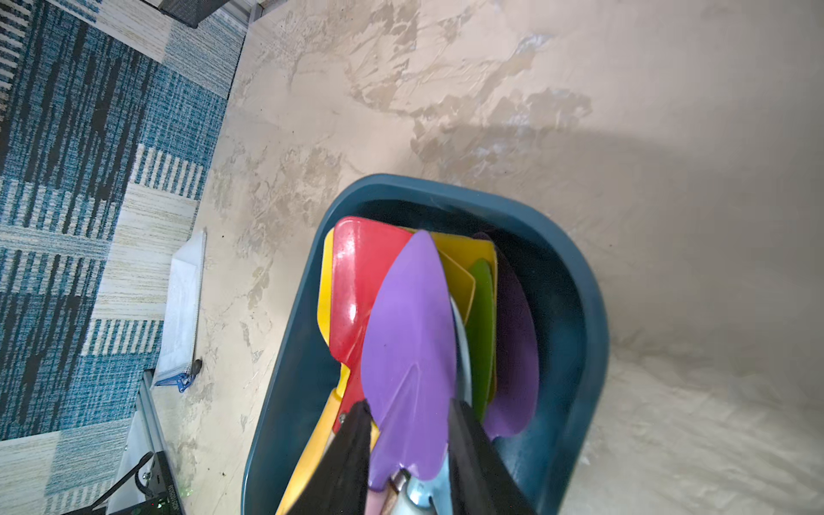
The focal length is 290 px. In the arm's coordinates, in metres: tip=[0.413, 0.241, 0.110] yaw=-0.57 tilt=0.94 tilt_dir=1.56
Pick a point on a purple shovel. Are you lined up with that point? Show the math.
Purple shovel: pixel (404, 449)
Where the gripper would land if lowered vertically: (471, 399)
Offset right in the image ≈ -0.024 m
Offset up in the image ≈ -0.018 m
Image right, in the arm's axes = (cos(yaw), sin(yaw)) = (cos(-0.57), sin(-0.57)) = (0.842, -0.540)
Image up, in the arm's axes = (-sin(yaw), cos(yaw)) = (0.540, 0.842)
Move = offset right × image right + offset up × image up = -0.024 × (0.842, -0.540) + (-0.018) × (0.540, 0.842) = (-0.030, -0.002) m
New position = tip + move = (0.413, 0.241) + (-0.030, -0.002) = (0.383, 0.239) m
Distance to move = √((-0.030)² + (-0.002)²) = 0.030 m
Lined up (within 0.02 m)? 0.030 ≥ 0.02, so no
